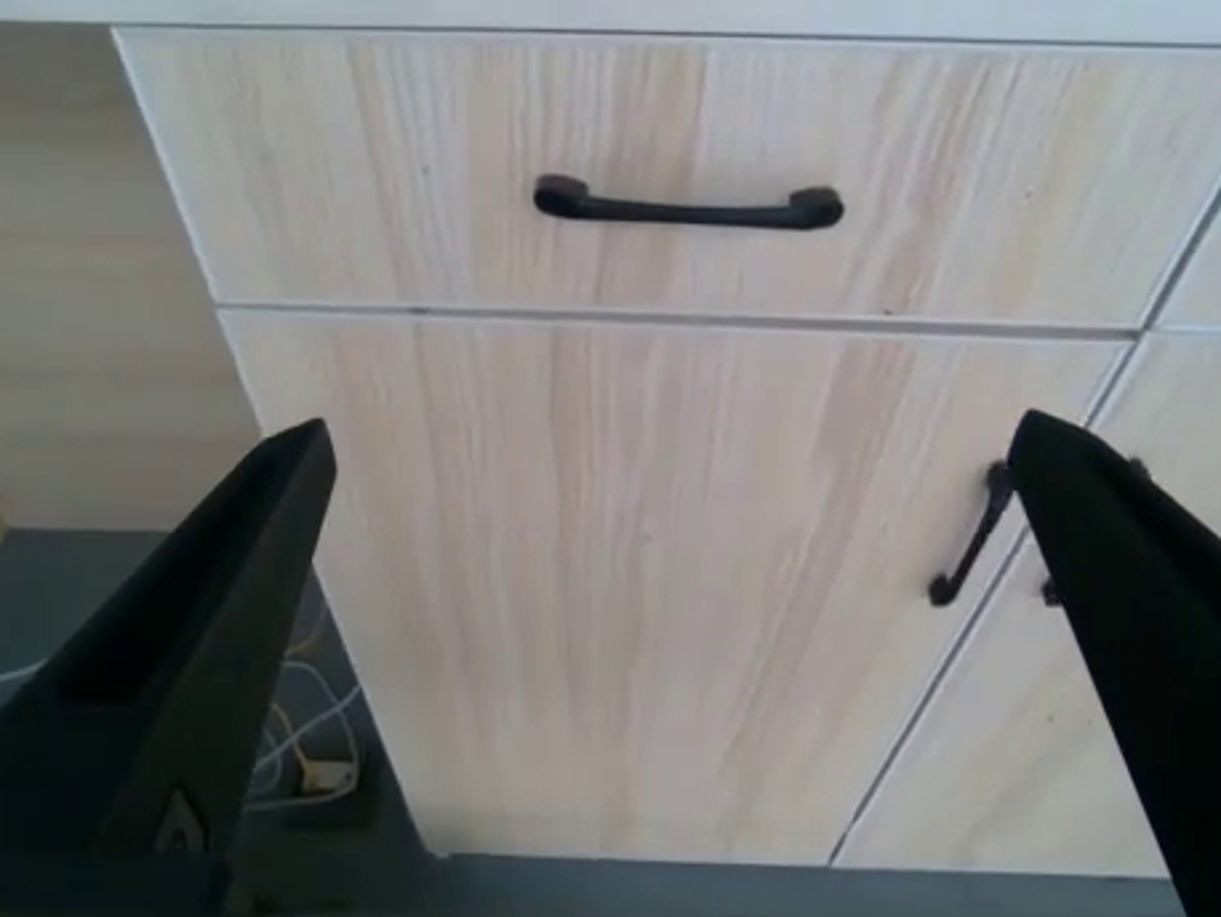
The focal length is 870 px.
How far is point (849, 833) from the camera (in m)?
1.030
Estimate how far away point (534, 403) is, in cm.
47.7
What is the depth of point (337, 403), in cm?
47.5
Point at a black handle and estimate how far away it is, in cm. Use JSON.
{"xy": [689, 214], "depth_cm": 37.4}
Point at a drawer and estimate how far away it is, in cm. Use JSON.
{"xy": [433, 161], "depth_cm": 36.8}
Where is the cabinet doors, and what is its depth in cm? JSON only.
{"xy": [646, 587], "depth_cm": 62.0}
